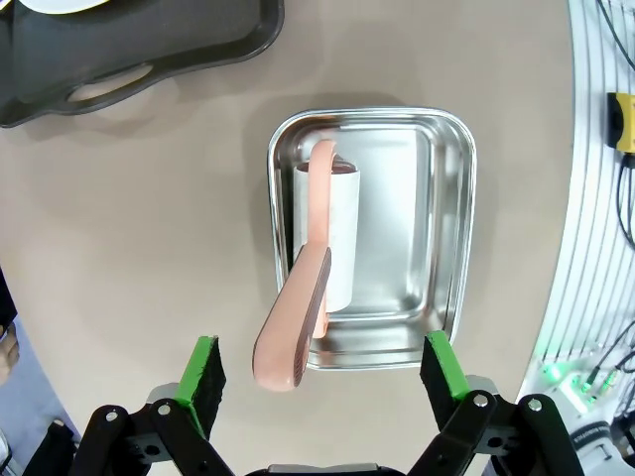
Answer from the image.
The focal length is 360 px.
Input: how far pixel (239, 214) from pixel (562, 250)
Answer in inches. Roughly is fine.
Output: Approximately 18 inches.
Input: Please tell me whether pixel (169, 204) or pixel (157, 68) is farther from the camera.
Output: Pixel (169, 204).
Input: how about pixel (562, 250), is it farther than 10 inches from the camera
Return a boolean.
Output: True
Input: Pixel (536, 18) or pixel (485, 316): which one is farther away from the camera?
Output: Pixel (485, 316).
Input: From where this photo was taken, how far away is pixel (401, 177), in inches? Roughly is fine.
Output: Approximately 10 inches.
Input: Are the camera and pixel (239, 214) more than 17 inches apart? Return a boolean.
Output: False
